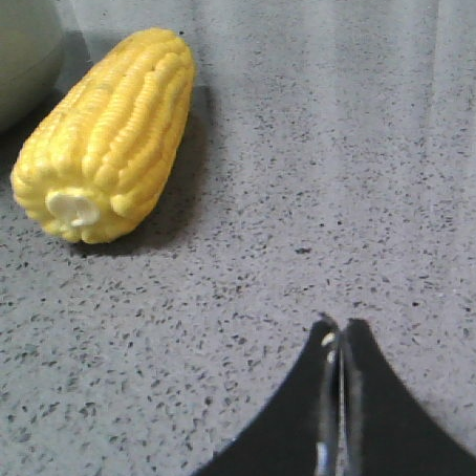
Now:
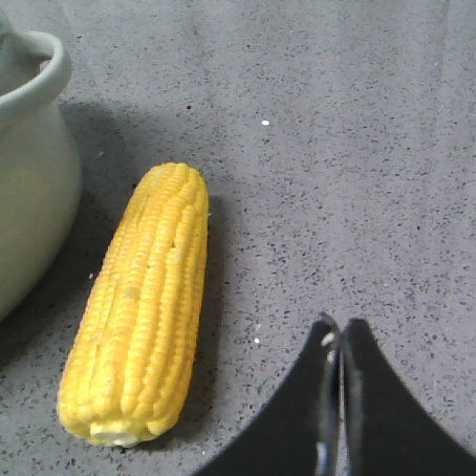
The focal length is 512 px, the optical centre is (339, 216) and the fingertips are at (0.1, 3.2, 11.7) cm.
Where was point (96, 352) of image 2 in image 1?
[60, 120]
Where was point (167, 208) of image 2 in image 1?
[150, 47]
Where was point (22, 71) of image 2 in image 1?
out of view
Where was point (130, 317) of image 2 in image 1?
[101, 101]
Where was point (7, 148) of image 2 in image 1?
out of view
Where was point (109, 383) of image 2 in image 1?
[71, 139]
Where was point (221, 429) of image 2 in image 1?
[196, 239]
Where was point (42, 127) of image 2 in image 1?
out of view
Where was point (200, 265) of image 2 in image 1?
[182, 102]
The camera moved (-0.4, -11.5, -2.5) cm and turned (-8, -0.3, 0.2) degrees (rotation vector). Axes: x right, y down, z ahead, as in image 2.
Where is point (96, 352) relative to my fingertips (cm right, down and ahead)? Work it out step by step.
Match in image 1: (60, 120)
Lens distortion: small
Corrected for the turn = (60, 120) rotated by (8, 0.3, -0.2) degrees = (53, 45)
Disparity in y = 45 - 352 = -307 px
Pixels from centre = 45 - 216 = -171 px
Depth = (focal length * move down - pixels from centre * move ahead) / disparity = (512 * (-11.5) - (-171) * (-2.5)) / (-307) = (-5888 - 427.5) / (-307) = -6315.5 / (-307) = 20.6 cm
Right of the camera = (x - centre x) * depth / focal length = (96 - 339) * 20.6 / 512 = -9.8 cm
Down from the camera = (y - centre y) * depth / focal length = (352 - 216) * 20.6 / 512 = 5.5 cm
From the fingertips = (right, down, depth) - fingertips = (-9.8, 5.5, 20.6) - (0.1, 3.2, 11.7) = (-9.9, 2.3, 8.9) cm
Between the fingers? no
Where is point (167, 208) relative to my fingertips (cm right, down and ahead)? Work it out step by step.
Match in image 1: (150, 47)
Lens distortion: small
Corrected for the turn = (150, 47) rotated by (8, 0.3, -0.2) degrees = (141, -36)
Disparity in y = -36 - 208 = -244 px
Pixels from centre = -36 - 216 = -252 px
Depth = (focal length * move down - pixels from centre * move ahead) / disparity = (512 * (-11.5) - (-252) * (-2.5)) / (-244) = (-5888 - 630) / (-244) = -6518 / (-244) = 26.7 cm
Right of the camera = (x - centre x) * depth / focal length = (167 - 339) * 26.7 / 512 = -9.0 cm
Down from the camera = (y - centre y) * depth / focal length = (208 - 216) * 26.7 / 512 = -0.4 cm
From the fingertips = (right, down, depth) - fingertips = (-9.0, -0.4, 26.7) - (0.1, 3.2, 11.7) = (-9.1, -3.6, 15.0) cm
Between the fingers? no
